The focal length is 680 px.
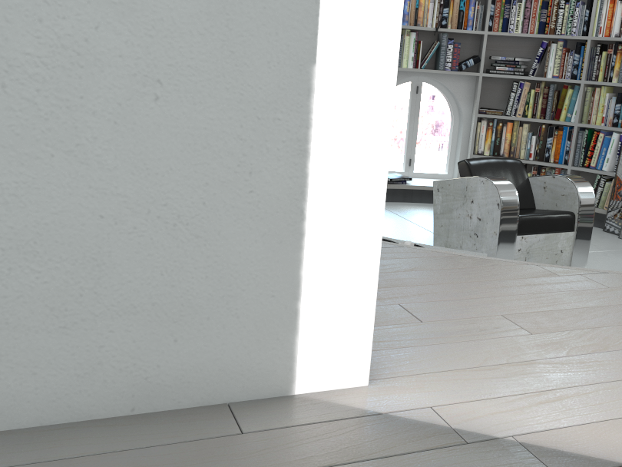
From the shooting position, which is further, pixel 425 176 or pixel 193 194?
pixel 425 176

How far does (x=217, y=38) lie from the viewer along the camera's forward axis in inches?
43.7

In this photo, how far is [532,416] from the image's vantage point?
1316 millimetres

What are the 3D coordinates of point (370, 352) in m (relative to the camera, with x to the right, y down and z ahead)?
(0.12, 0.24, 1.38)

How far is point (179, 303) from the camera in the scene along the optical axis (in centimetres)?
121

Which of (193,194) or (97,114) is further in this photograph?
(193,194)

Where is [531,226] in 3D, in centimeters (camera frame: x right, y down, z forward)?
(142, -4, 436)

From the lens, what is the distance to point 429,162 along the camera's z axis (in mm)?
33805

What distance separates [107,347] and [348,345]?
1.51 ft

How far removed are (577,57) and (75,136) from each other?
5.88m

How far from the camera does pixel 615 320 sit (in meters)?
1.86

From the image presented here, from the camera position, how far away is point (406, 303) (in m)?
1.88

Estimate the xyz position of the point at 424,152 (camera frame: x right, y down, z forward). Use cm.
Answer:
(561, -402, 3361)

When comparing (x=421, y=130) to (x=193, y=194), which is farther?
(x=421, y=130)

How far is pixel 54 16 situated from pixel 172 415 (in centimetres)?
70

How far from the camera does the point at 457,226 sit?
15.1 ft

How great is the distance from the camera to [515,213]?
425 cm

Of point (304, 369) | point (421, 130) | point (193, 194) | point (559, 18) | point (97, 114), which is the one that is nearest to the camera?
point (97, 114)

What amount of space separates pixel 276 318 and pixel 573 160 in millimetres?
5580

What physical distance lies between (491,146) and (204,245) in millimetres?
5720

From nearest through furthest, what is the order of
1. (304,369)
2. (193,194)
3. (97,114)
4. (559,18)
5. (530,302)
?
(97,114) < (193,194) < (304,369) < (530,302) < (559,18)

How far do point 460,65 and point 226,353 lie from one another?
5.65 metres

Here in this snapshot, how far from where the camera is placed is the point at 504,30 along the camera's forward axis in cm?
623
